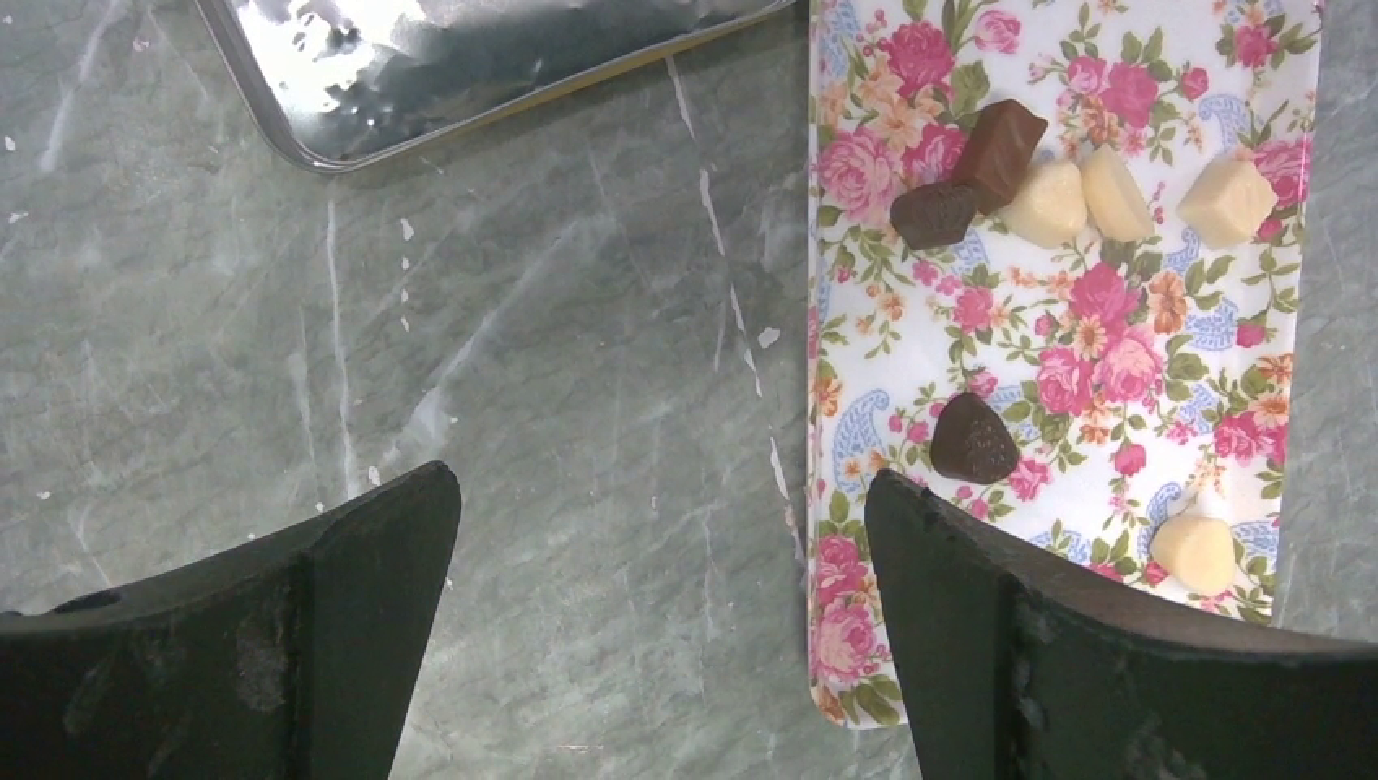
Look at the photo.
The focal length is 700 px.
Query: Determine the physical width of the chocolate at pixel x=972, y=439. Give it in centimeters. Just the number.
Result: 3.3
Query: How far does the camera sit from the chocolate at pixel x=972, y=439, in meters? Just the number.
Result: 0.262
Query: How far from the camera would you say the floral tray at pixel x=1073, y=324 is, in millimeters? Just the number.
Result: 279
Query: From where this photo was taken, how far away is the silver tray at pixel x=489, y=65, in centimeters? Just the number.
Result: 22.4
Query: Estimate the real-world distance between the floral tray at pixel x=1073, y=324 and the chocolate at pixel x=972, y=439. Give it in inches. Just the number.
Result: 2.7
